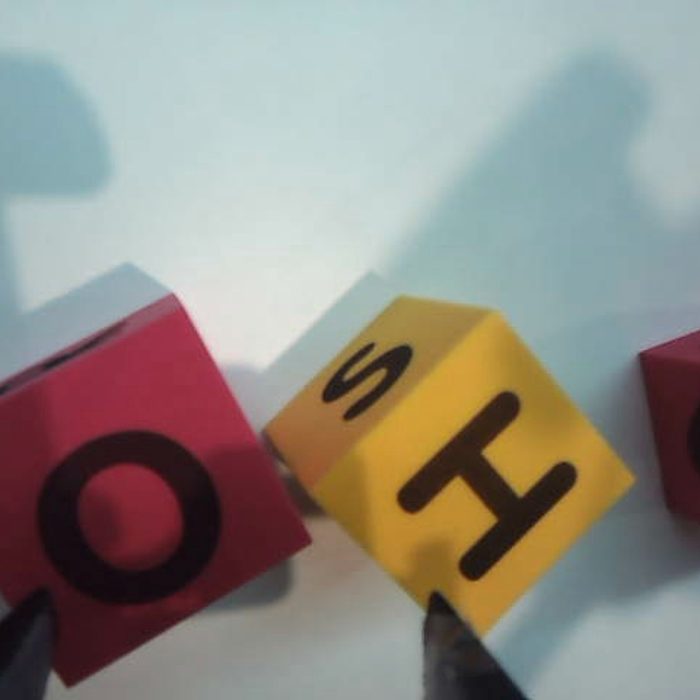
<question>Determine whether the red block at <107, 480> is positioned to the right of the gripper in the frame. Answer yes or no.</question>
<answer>No</answer>
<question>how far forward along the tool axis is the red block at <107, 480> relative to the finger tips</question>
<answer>About 1 in</answer>
